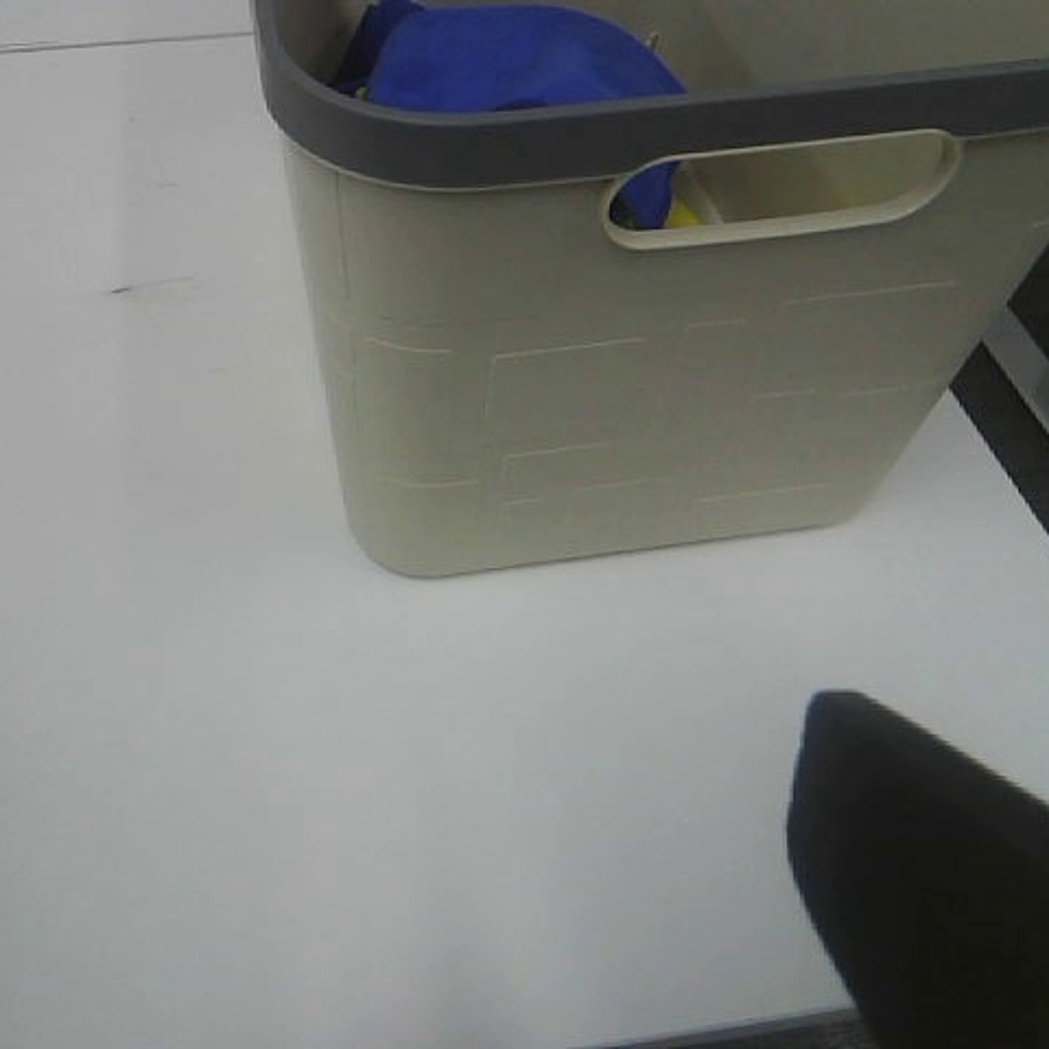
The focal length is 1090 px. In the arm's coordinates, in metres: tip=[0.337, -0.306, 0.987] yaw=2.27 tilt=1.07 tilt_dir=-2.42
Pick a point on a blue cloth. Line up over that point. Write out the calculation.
Blue cloth: at (519, 55)
Going straight down, the gripper lands: below the picture
Error right in the picture ≈ 0.066 m
Error up in the picture ≈ 0.415 m
Picture right, in the arm's axes = (cos(yaw), sin(yaw)) = (cos(2.27), sin(2.27)) = (-0.644, 0.765)
Picture up, in the arm's axes = (-sin(yaw), cos(yaw)) = (-0.765, -0.644)
Move = error right · picture right + error up · picture up = 0.066 · (-0.644, 0.765) + 0.415 · (-0.765, -0.644) = (-0.360, -0.217) m
Target = tip + move = (0.337, -0.306) + (-0.360, -0.217) = (-0.023, -0.523) m
Distance to move = √((-0.360)² + (-0.217)²) = 0.420 m
Lined up before the move (within 0.02 m)? 0.420 ≥ 0.02, so no
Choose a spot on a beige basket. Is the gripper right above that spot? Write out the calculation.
Beige basket: at (637, 374)
Going straight down, the gripper lands: below the picture
Error right in the picture ≈ 0.083 m
Error up in the picture ≈ 0.198 m
Picture right, in the arm's axes = (cos(yaw), sin(yaw)) = (cos(2.27), sin(2.27)) = (-0.644, 0.765)
Picture up, in the arm's axes = (-sin(yaw), cos(yaw)) = (-0.765, -0.644)
Move = error right · picture right + error up · picture up = 0.083 · (-0.644, 0.765) + 0.198 · (-0.765, -0.644) = (-0.205, -0.064) m
Target = tip + move = (0.337, -0.306) + (-0.205, -0.064) = (0.132, -0.370) m
Distance to move = √((-0.205)² + (-0.064)²) = 0.215 m
Lined up (within 0.02 m)? 0.215 ≥ 0.02, so no
